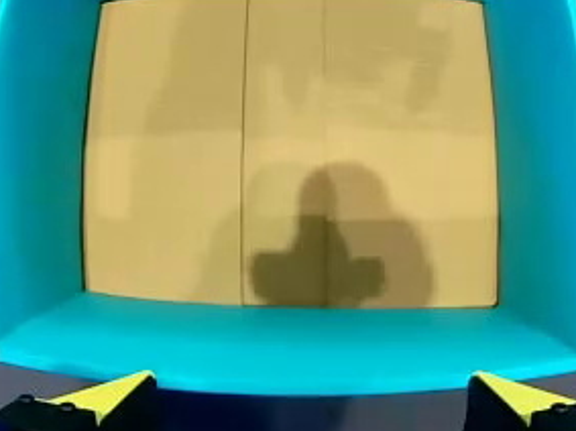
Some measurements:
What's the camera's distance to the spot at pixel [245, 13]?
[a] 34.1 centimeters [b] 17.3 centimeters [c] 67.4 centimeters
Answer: a
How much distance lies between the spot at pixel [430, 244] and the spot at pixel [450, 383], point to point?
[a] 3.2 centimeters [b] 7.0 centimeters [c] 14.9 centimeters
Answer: c
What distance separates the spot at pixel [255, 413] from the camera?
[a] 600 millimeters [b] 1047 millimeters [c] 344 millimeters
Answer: c
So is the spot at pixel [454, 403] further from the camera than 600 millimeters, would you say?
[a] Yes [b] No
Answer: b
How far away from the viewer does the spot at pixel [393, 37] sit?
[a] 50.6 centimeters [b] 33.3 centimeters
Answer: b
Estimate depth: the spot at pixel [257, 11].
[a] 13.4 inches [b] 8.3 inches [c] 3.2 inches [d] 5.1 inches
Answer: a
